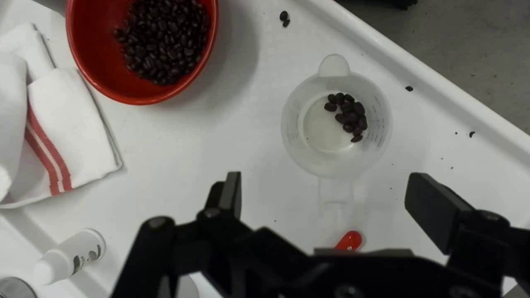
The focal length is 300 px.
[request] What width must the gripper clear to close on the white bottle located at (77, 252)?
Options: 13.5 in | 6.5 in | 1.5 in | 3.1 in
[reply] 1.5 in
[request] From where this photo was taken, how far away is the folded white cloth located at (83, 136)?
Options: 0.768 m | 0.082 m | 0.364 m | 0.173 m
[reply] 0.364 m
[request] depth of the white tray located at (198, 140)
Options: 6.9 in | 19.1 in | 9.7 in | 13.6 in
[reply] 13.6 in
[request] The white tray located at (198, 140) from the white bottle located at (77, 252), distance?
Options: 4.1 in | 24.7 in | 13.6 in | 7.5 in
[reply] 7.5 in
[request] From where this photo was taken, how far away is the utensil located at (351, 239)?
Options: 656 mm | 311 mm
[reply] 311 mm
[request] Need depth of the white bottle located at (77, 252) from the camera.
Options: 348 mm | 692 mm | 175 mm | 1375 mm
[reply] 348 mm
